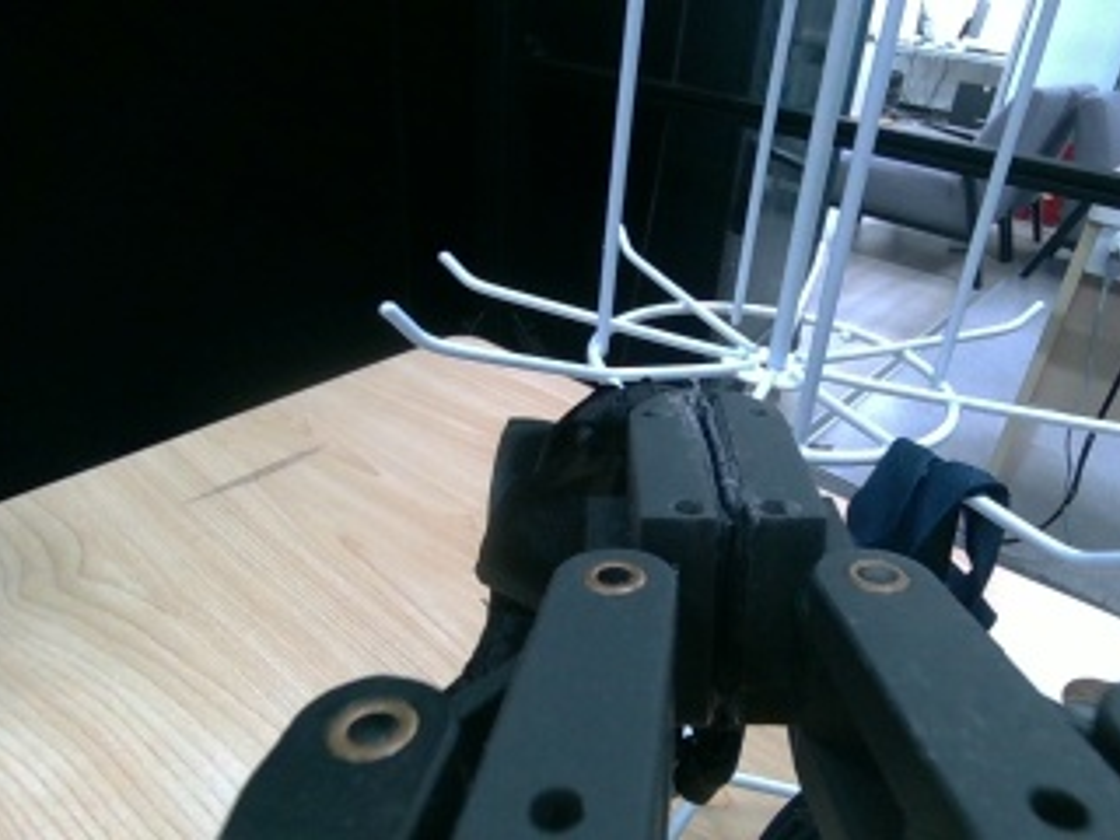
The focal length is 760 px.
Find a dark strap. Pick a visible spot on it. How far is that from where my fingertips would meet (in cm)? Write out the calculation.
Where the fingertips would meet: at (699, 463), depth ≈ 11.2 cm
Dark strap: at (904, 509), depth ≈ 15.4 cm
Forward = object depth - fingertip depth = 15.4 - 11.2 = 4.2 cm
Right of the fingertips ≈ 4.5 cm
Down from the fingertips ≈ 1.2 cm
Distance = √(forward² + right² + down²) = √(4.2² + 4.5² + 1.2²) = 6.3 cm
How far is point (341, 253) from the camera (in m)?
1.28
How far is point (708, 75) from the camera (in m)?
1.28
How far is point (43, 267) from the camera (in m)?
0.94
